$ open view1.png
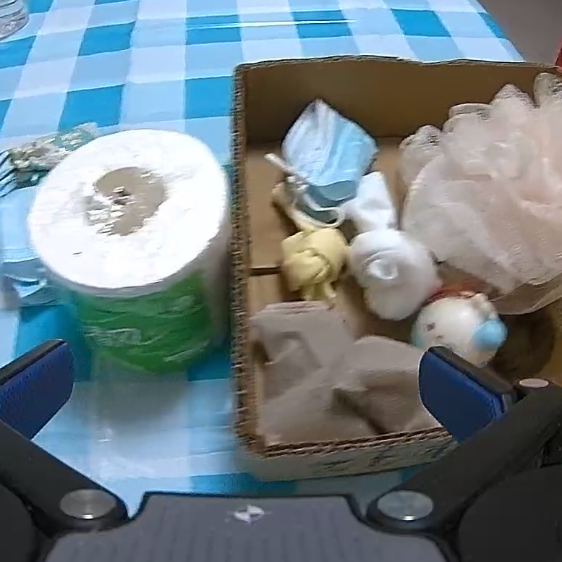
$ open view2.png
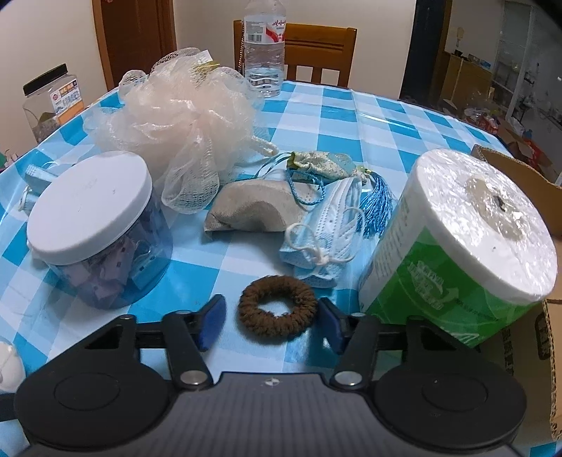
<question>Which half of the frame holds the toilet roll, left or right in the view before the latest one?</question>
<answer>left</answer>
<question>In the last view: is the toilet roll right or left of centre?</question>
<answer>right</answer>
